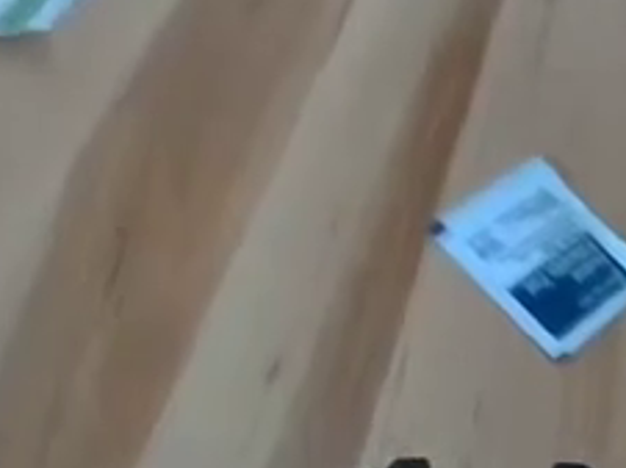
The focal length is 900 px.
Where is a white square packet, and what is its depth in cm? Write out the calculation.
Location: (547, 256)
Opposite edges: (479, 191), (608, 320)
Apparent span = √((608 - 479)² + (320 - 191)²) = 182 px
True span ≈ 5.1 cm
Depth = focal length × true span / apparent span = 900 × 5.1 / 182 = 25.2 cm
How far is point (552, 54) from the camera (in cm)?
29.3
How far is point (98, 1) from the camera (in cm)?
24.3
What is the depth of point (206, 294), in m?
0.210
